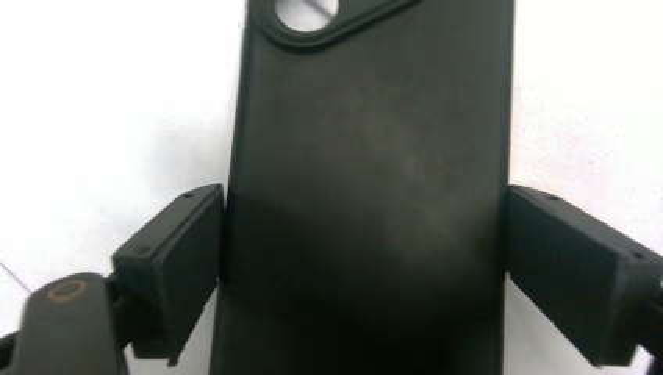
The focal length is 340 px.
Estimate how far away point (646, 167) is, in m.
0.10
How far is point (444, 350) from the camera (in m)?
0.08
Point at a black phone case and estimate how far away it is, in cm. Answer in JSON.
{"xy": [361, 260], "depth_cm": 8.5}
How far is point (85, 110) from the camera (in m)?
0.10
